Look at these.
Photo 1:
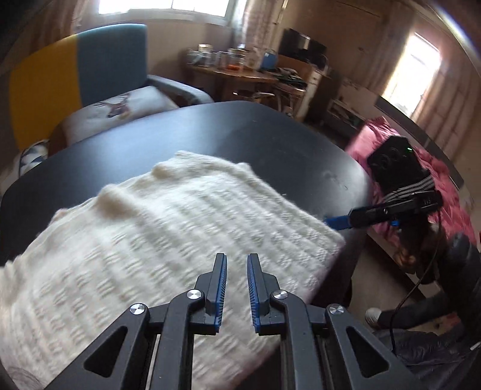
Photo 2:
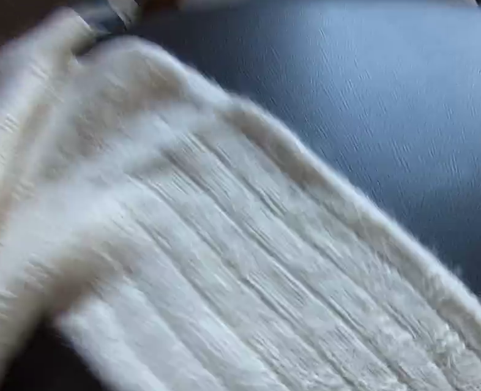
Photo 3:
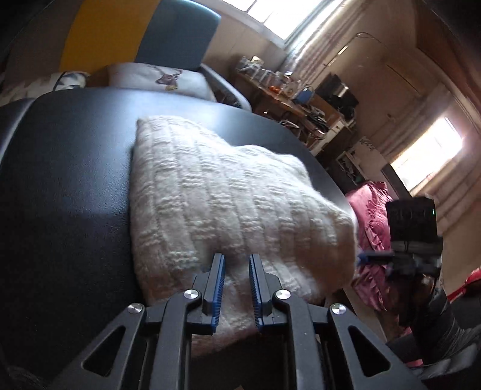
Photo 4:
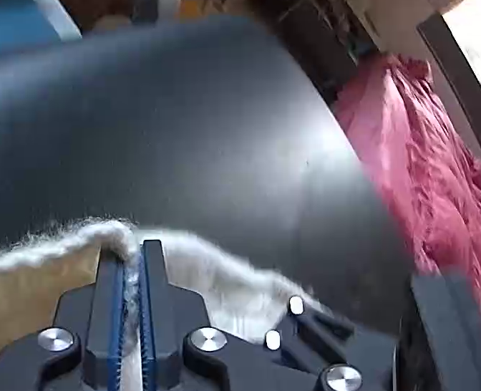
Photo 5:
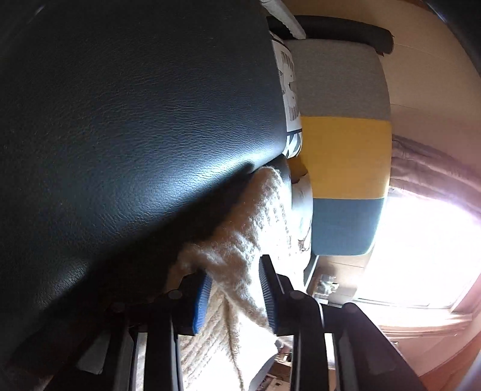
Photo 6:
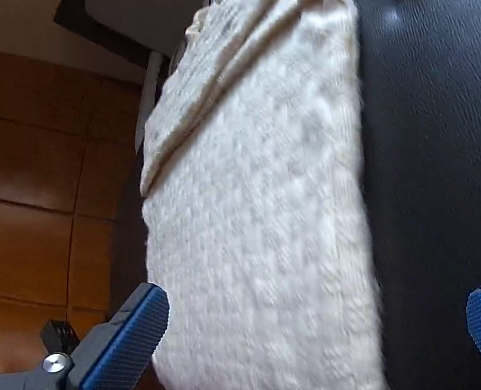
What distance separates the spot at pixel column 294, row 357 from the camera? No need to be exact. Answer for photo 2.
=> 13 cm.
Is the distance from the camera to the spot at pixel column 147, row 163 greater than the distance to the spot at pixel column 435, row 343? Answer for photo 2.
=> Yep.
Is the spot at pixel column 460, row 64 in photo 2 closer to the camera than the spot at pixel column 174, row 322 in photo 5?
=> Nope.
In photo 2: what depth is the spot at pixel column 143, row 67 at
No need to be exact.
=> 24 cm.
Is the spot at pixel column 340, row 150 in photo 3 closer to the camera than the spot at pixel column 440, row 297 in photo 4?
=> Nope.
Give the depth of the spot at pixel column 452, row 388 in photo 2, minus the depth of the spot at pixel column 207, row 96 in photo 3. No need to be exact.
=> -60 cm.
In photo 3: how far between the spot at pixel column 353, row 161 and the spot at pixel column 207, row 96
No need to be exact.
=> 247 cm.
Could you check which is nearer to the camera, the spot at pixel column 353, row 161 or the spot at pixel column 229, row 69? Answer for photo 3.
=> The spot at pixel column 229, row 69.
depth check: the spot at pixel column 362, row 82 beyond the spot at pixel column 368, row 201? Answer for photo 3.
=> Yep.
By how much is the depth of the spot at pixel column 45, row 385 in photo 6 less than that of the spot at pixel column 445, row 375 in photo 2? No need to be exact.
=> 6 cm.
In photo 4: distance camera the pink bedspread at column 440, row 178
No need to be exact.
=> 139 cm.
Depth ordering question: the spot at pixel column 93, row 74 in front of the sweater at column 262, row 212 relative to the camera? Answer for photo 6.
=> Nope.
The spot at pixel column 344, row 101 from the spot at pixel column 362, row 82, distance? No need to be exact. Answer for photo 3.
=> 68 cm.
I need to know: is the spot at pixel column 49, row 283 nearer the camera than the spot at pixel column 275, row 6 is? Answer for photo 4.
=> Yep.
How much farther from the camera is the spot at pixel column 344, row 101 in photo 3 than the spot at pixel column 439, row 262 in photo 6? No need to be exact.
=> 180 cm.
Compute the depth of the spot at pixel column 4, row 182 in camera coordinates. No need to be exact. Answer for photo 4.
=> 18 cm.
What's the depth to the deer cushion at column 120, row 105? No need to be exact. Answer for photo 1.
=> 57 cm.
